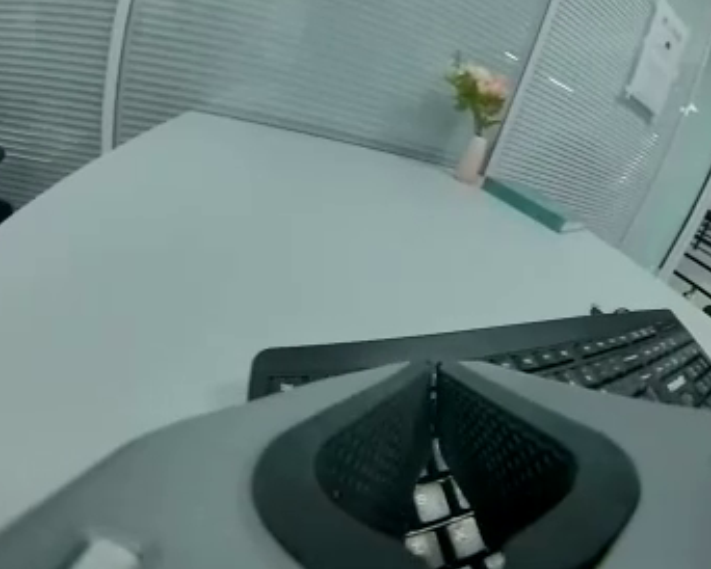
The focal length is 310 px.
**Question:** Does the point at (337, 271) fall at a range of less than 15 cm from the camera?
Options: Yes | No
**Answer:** No

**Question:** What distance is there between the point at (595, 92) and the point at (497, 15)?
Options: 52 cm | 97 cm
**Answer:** 52 cm

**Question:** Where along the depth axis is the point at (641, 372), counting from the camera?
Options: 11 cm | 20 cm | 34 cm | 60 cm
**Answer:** 20 cm

